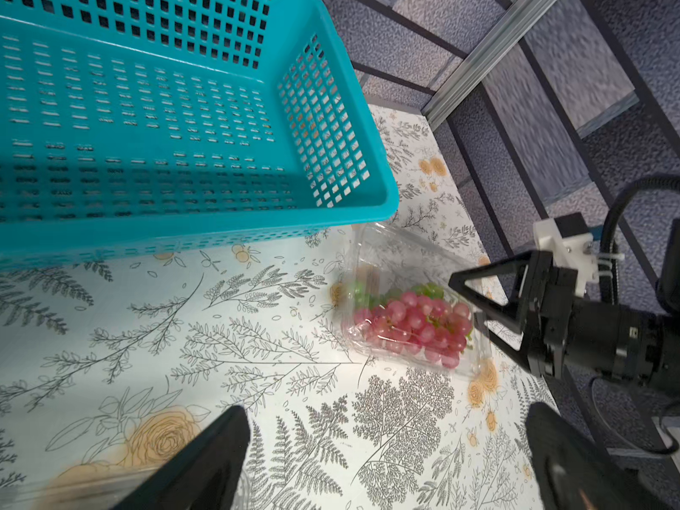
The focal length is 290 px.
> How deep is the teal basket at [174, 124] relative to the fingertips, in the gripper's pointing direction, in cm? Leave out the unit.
23.1
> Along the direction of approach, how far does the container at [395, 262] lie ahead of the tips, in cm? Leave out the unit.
27.0
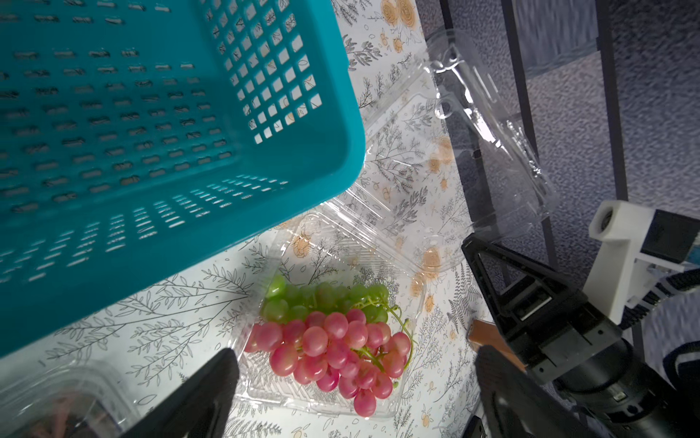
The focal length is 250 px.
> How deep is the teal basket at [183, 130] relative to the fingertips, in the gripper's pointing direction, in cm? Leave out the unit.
12.4
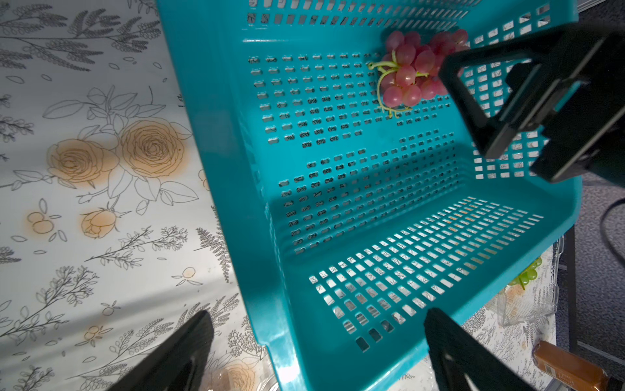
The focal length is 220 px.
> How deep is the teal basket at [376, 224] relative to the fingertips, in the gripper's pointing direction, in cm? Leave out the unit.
14.5
